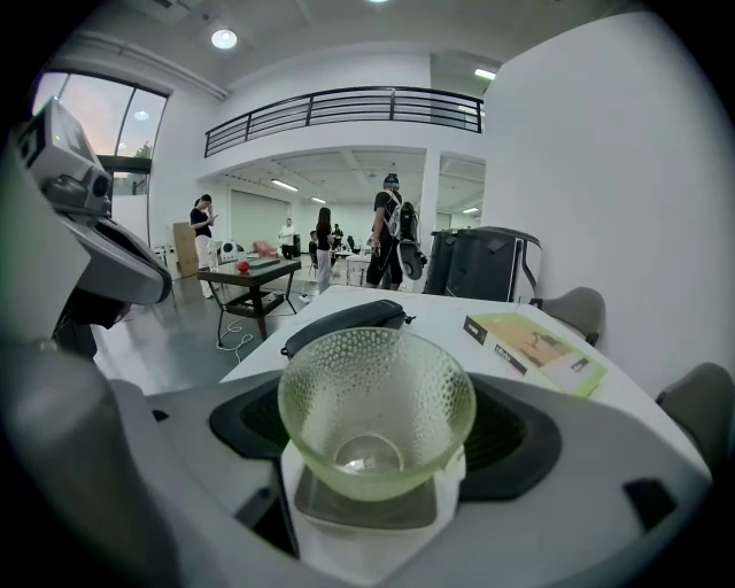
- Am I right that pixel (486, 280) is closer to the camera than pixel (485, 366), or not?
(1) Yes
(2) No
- (2)
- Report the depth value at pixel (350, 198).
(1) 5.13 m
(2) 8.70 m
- (1)
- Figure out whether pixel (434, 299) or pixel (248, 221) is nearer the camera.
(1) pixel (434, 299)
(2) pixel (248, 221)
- (1)
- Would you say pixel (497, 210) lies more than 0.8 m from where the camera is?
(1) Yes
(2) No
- (1)
